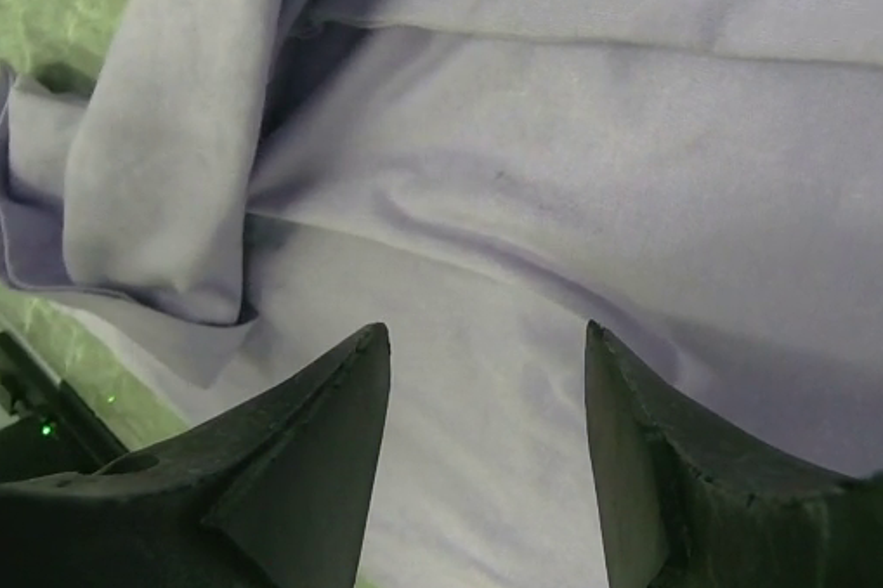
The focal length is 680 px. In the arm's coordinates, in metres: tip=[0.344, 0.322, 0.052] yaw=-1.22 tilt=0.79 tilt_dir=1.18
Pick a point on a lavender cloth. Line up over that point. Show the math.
Lavender cloth: pixel (705, 99)
Spot straight below the gripper: (568, 289)
Offset right in the image ~ 0.031 m
Offset up in the image ~ 0.050 m
Image right, in the arm's axes = (cos(yaw), sin(yaw)) = (cos(-1.22), sin(-1.22)) = (0.344, -0.939)
Image up, in the arm's axes = (-sin(yaw), cos(yaw)) = (0.939, 0.344)
Move = offset right * image right + offset up * image up = 0.031 * (0.344, -0.939) + 0.050 * (0.939, 0.344) = (0.058, -0.012) m
New position = tip + move = (0.344, 0.322) + (0.058, -0.012) = (0.402, 0.310) m
Distance to move = sqrt(0.058**2 + (-0.012)**2) = 0.059 m
Lined up to begin with (within 0.02 m)? 0.059 >= 0.02, so no
